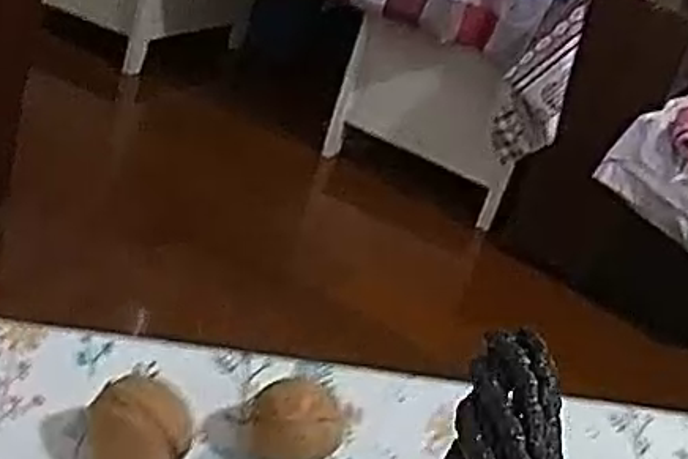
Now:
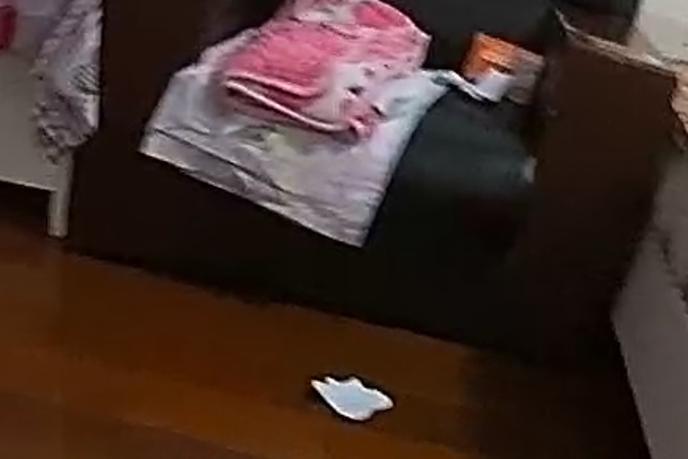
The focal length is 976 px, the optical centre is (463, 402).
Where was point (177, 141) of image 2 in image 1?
[630, 174]
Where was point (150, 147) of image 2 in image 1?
[603, 174]
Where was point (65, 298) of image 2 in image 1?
[473, 285]
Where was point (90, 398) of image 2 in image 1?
hidden
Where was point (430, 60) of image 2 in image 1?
out of view
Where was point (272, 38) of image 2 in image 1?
out of view
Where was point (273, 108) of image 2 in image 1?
out of view
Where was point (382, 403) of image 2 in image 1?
out of view
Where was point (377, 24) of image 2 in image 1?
out of view
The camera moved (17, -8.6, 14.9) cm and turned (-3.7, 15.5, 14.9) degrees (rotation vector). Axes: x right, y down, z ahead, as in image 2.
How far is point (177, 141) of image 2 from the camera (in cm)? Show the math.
Match in image 1: (630, 174)
Lens distortion: too large to triangulate
Depth ~ 140.5 cm
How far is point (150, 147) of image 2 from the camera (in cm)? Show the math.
Match in image 1: (603, 174)
Lens distortion: too large to triangulate
Depth ~ 141.6 cm
